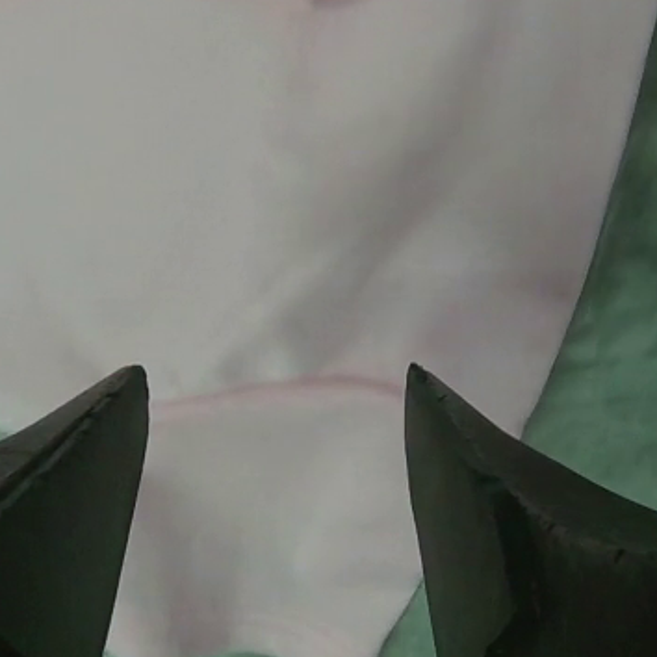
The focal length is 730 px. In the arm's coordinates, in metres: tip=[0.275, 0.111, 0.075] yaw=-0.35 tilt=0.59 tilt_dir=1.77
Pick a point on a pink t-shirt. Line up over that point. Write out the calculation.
Pink t-shirt: pixel (10, 164)
Going straight down, the gripper lands at: (360, 279)
Gap right in the image ≈ -0.114 m
Gap up in the image ≈ 0.027 m
Image right, in the arm's axes = (cos(yaw), sin(yaw)) = (cos(-0.35), sin(-0.35)) = (0.939, -0.343)
Image up, in the arm's axes = (-sin(yaw), cos(yaw)) = (0.343, 0.939)
Move = gap right · image right + gap up · image up = -0.114 · (0.939, -0.343) + 0.027 · (0.343, 0.939) = (-0.098, 0.064) m
Goal = tip + move = (0.275, 0.111) + (-0.098, 0.064) = (0.177, 0.175) m
Distance to move = √((-0.098)² + 0.064²) = 0.117 m
Already lined up (within 0.02 m)? 0.117 ≥ 0.02, so no
